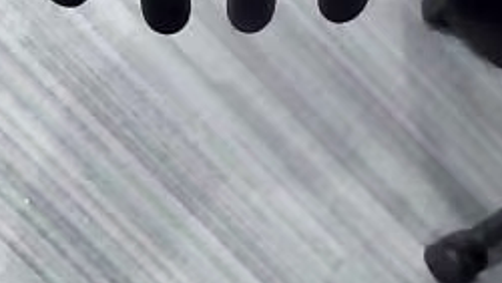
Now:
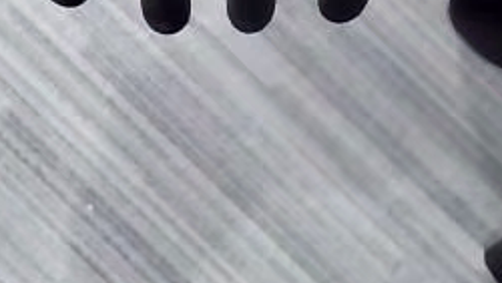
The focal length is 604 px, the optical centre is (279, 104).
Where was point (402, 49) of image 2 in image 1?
[351, 48]
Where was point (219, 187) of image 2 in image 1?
[162, 183]
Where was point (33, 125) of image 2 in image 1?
out of view
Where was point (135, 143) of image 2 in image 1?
[76, 136]
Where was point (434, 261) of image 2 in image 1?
[376, 259]
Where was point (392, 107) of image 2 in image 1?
[340, 106]
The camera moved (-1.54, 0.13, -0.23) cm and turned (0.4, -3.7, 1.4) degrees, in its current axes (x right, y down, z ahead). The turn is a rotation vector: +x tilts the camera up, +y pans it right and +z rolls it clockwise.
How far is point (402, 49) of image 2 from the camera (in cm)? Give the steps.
Same point in image 1: (351, 48)
Lens distortion: small
Without the rotation = (351, 48) rotated by (-0.4, 3.7, -1.4) degrees = (390, 49)
Disparity in x = 390 − 402 = -12 px
Pixels from centre = 390 − 279 = 111 px
Depth = (focal length × move right − pixels from centre × move ahead) ÷ disparity = (604 × (-1.54) − 111 × (-0.23)) ÷ (-12) = (-930.16 − (-25.53)) ÷ (-12) = -904.63 ÷ (-12) = 75.4 cm
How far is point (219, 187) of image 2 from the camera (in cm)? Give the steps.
Same point in image 1: (162, 183)
Lens distortion: small
Without the rotation = (162, 183) rotated by (-0.4, 3.7, -1.4) degrees = (204, 189)
Disparity in x = 204 − 219 = -15 px
Pixels from centre = 204 − 279 = -75 px
Depth = (focal length × move right − pixels from centre × move ahead) ÷ disparity = (604 × (-1.54) − (-75) × (-0.23)) ÷ (-15) = (-930.16 − 17.25) ÷ (-15) = -947.41 ÷ (-15) = 63.2 cm
